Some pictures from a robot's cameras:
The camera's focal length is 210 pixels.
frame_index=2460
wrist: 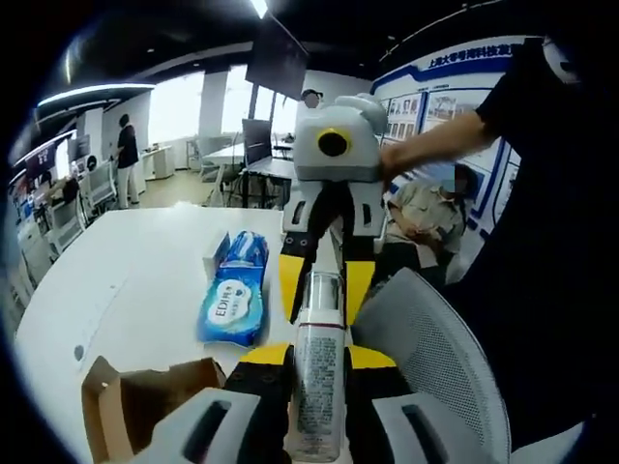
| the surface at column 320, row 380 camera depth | 8.5 cm |
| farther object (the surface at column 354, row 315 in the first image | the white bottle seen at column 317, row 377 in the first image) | The surface at column 354, row 315 in the first image |
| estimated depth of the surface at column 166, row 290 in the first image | 36.2 cm |
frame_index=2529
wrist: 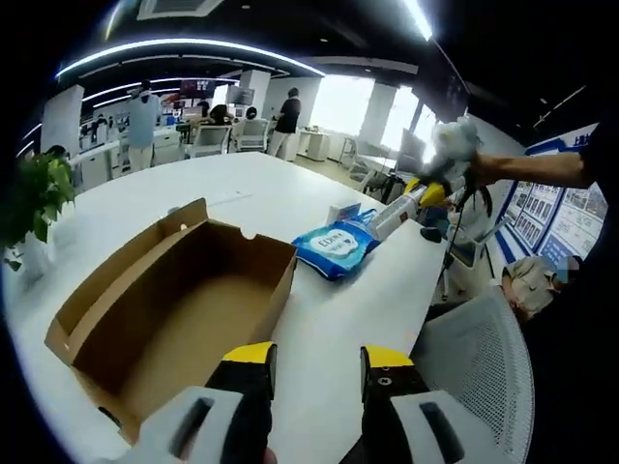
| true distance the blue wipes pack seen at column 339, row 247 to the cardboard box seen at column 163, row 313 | 32.1 cm |
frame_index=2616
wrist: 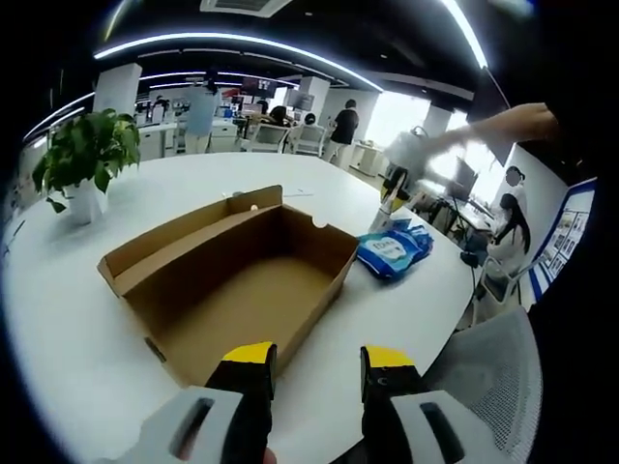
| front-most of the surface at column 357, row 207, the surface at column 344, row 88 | The surface at column 357, row 207 |
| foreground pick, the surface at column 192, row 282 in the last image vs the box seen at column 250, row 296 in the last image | The surface at column 192, row 282 in the last image |
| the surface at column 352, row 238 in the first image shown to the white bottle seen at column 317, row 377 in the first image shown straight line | 10.1 cm |
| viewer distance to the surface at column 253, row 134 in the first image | 82.2 cm |
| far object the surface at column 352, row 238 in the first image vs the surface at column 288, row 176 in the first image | The surface at column 288, row 176 in the first image |
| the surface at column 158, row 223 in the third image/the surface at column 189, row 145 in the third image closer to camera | The surface at column 158, row 223 in the third image |
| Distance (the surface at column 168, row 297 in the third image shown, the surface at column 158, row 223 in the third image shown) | 26.1 cm |
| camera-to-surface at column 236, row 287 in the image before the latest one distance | 29.9 cm |
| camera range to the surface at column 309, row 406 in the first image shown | 7.5 cm |
